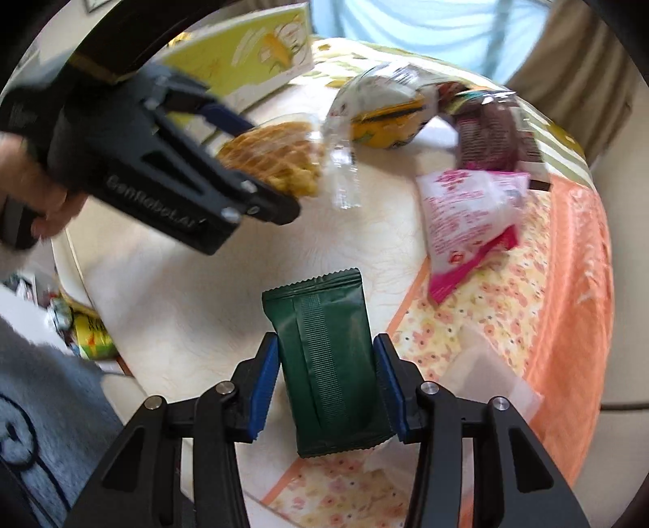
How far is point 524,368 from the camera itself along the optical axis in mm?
117

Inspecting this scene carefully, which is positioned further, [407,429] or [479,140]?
[479,140]

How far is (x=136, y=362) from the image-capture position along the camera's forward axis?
136mm

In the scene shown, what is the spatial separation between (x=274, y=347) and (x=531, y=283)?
182 mm

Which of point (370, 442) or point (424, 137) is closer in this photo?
point (370, 442)

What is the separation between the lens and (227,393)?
73 millimetres

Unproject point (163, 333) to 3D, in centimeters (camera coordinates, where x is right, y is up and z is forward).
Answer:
(-11.2, -3.9, 14.4)

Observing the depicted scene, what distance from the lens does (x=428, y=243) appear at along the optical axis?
0.159 meters

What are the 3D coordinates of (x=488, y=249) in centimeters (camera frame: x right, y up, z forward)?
(10.6, 1.8, 13.7)

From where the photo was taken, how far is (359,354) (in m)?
0.107

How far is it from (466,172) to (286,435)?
7.92 inches

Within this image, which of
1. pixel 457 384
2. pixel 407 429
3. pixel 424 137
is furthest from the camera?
pixel 424 137

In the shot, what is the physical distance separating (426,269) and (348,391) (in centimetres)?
9.2

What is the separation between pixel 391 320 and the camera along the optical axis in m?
0.140

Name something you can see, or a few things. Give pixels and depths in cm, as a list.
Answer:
- dark green packet [328, 365]: 10.6 cm
- waffle [276, 159]: 11.3 cm

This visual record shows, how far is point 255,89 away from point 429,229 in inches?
9.68

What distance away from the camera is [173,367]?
0.134 meters

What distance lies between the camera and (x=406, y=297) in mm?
145
